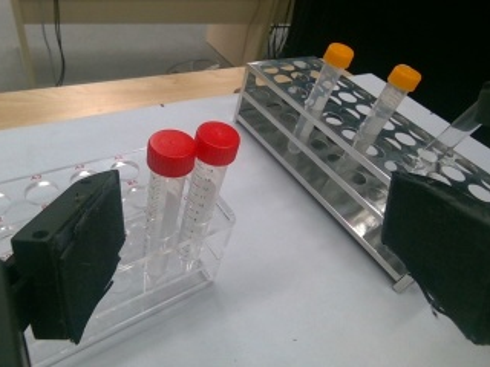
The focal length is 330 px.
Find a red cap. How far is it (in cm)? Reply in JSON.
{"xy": [170, 147], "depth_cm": 13.9}
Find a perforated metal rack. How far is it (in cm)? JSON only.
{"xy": [351, 190], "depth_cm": 27.3}
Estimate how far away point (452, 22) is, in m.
0.950
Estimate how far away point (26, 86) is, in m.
1.572
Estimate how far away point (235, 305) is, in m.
0.231
